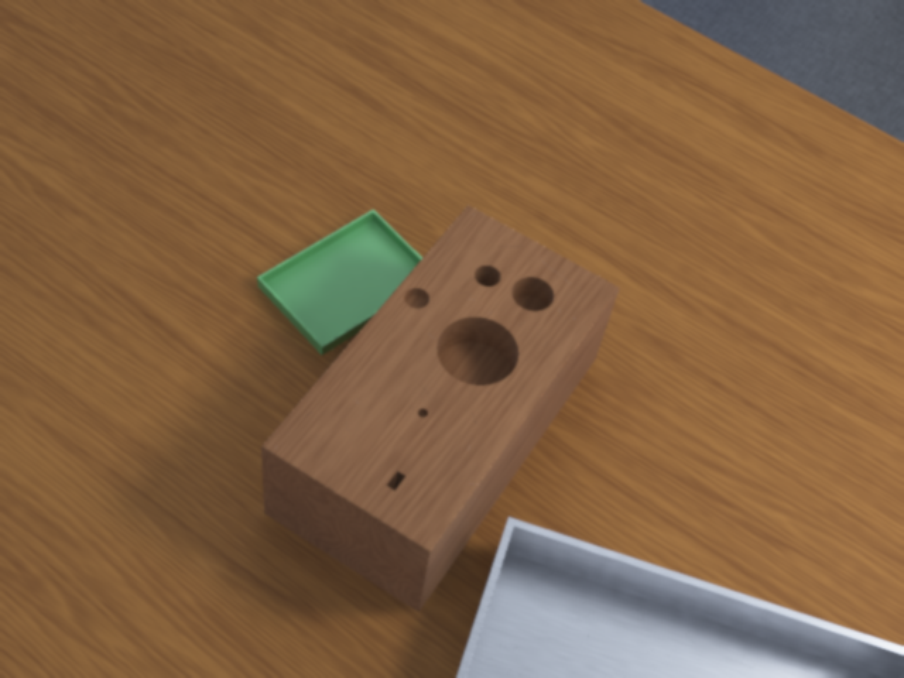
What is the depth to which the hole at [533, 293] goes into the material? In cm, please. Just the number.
2
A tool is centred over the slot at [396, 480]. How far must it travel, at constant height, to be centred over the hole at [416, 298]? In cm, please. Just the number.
12
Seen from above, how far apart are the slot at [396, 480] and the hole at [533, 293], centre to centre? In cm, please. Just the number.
15
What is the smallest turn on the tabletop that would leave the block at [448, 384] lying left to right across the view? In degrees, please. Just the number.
58
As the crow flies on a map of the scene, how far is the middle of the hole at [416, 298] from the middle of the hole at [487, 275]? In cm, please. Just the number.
5
